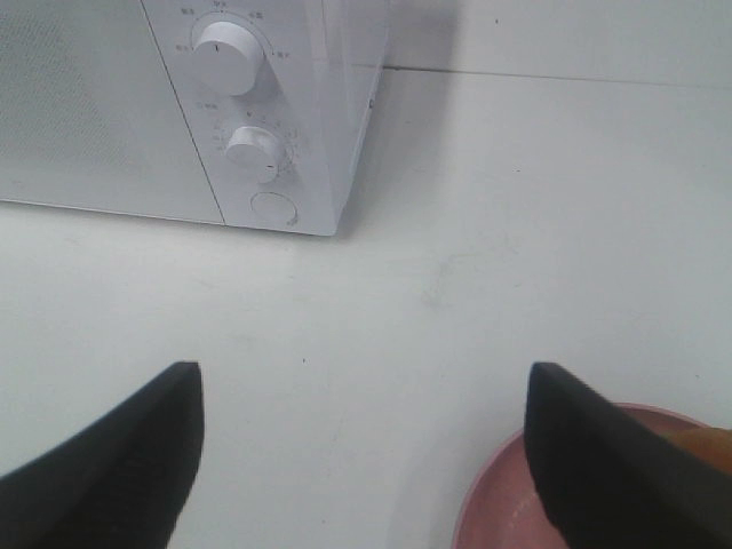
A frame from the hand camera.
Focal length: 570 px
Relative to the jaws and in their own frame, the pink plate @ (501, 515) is 0.081 m to the right, 0.188 m down and 0.154 m forward.
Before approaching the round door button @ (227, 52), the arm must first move 0.069 m to the left and 0.063 m up.
